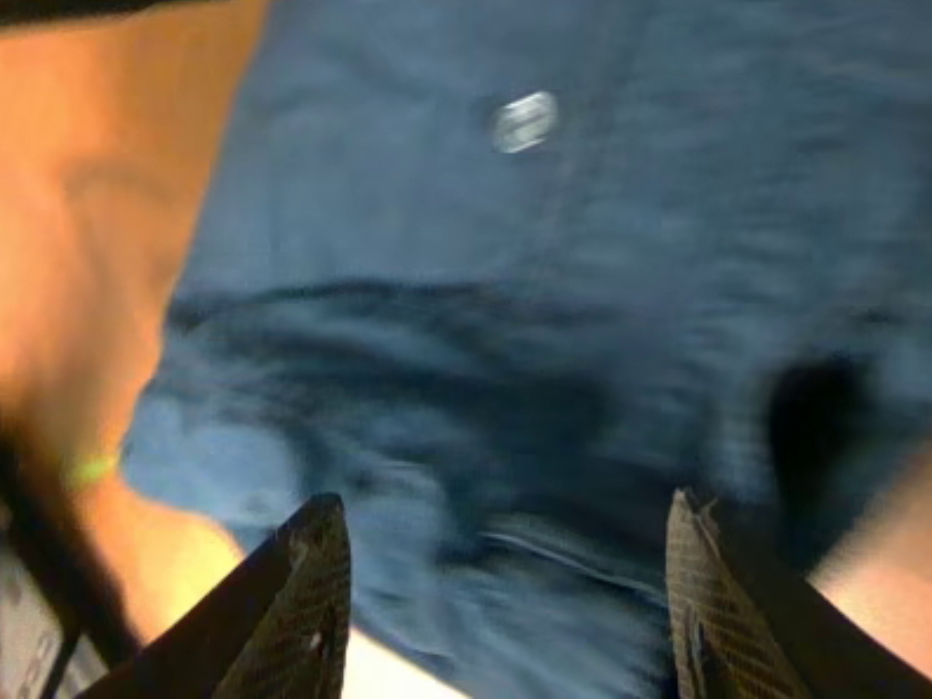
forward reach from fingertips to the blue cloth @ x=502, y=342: 5.2in.
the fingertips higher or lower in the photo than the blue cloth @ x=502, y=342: Lower.
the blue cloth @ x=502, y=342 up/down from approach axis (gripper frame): Down by 1.8in.
